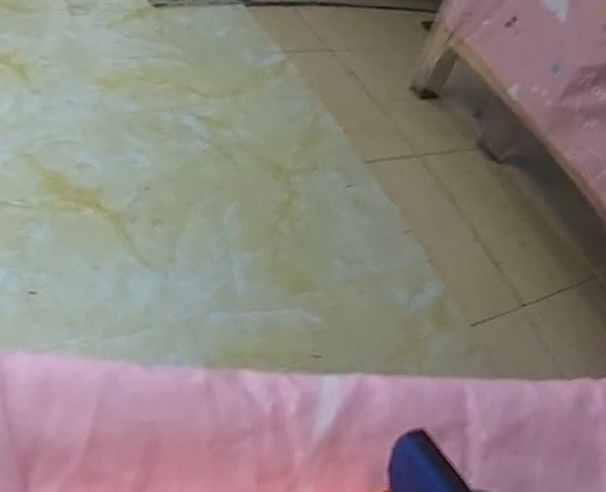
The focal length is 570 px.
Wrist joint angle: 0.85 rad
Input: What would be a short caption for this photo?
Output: Looking down past pink cloth to the floor
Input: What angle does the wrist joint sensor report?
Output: The wrist joint sensor reports 0.85 rad.
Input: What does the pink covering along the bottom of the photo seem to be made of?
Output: It seems to be made of fabric.
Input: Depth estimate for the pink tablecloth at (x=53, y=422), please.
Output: 12 centimeters
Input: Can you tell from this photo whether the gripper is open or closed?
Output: No, too little of the gripper is in view to tell whether it is open or closed.
